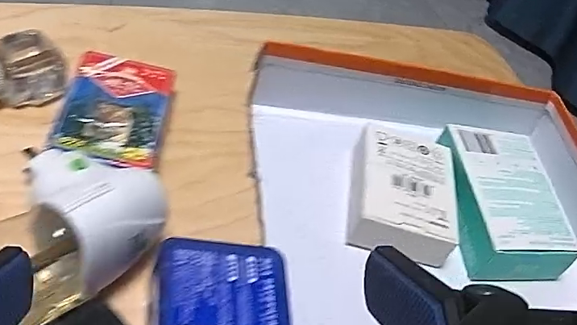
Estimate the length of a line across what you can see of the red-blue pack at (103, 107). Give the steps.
Actual size ≈ 6.0 cm
Opposite edges: (63, 97), (166, 123)
Size in the image = √((166 − 63)² + (123 − 97)²) = 106 px
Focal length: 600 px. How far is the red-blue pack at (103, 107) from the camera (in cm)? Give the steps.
Distance = focal length × actual size ÷ size in the image = 600 × 6.0 ÷ 106 = 34.0 cm
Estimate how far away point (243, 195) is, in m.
0.331
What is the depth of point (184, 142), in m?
0.353
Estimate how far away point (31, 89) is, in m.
0.342
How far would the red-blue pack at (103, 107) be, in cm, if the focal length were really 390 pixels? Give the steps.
Distance = focal length × actual size ÷ size in the image = 390 × 6.0 ÷ 106 = 22.1 cm
